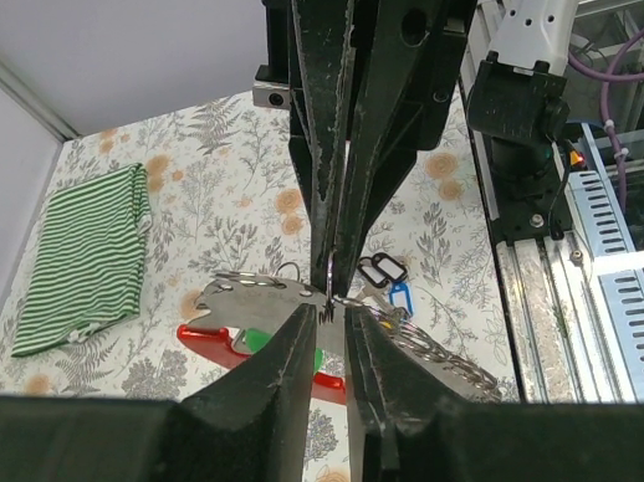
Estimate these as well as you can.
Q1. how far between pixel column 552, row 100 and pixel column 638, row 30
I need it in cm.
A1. about 30.8 cm

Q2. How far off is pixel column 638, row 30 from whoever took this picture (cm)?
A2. about 61.3 cm

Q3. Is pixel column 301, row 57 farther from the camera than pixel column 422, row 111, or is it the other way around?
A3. pixel column 422, row 111

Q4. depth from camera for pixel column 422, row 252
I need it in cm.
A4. about 54.2 cm

